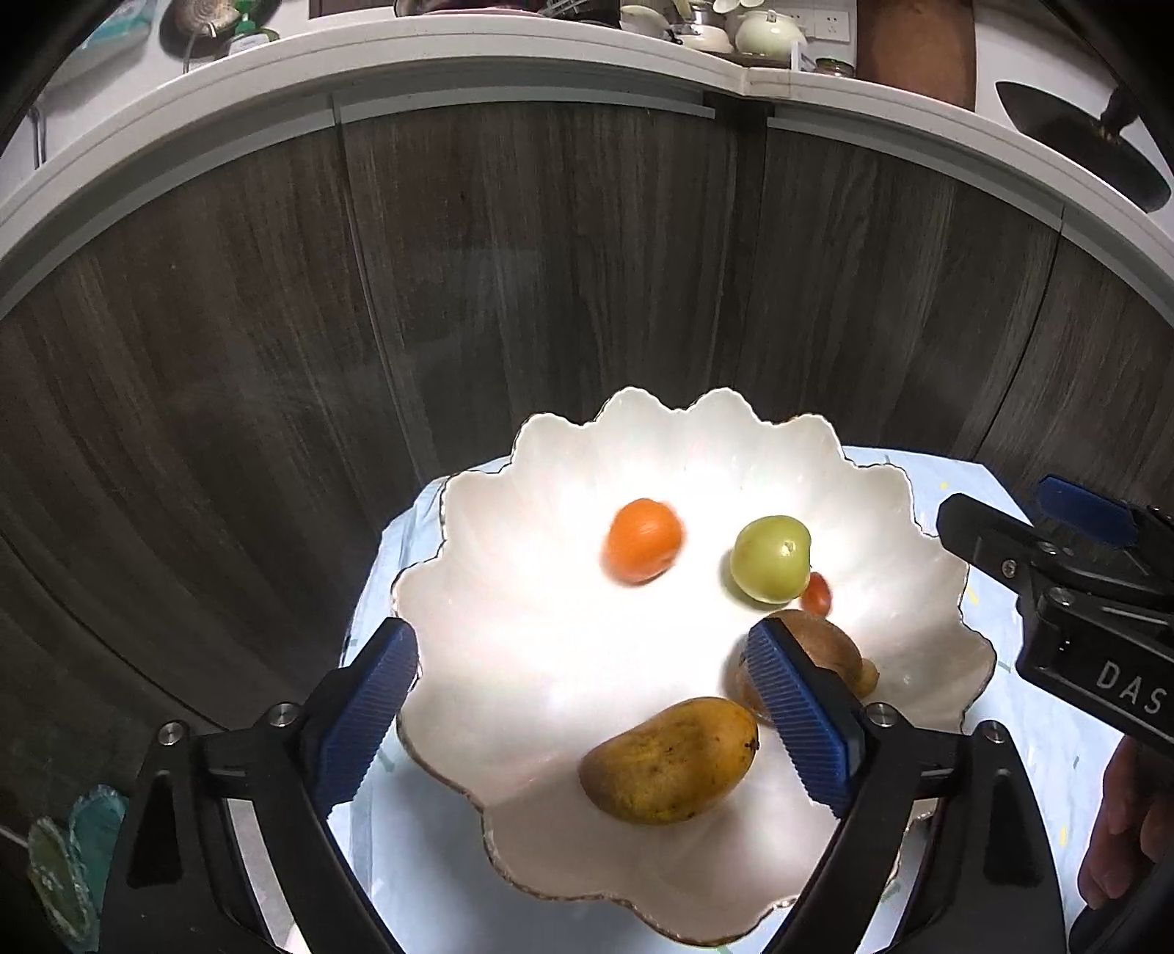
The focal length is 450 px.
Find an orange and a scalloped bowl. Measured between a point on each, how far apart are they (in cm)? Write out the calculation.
Orange: at (646, 534), depth: about 21.9 cm
Scalloped bowl: at (544, 657), depth: about 21.7 cm
Offset across the image: about 8.0 cm
Depth offset = 21.9 - 21.7 = 0.2 cm
Distance = sqrt(offset across the image^2 + depth offset^2) = sqrt(8.0^2 + 0.2^2) = 8.0 cm
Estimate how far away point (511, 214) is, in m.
0.314
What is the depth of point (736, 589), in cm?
24.7
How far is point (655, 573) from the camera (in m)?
0.239
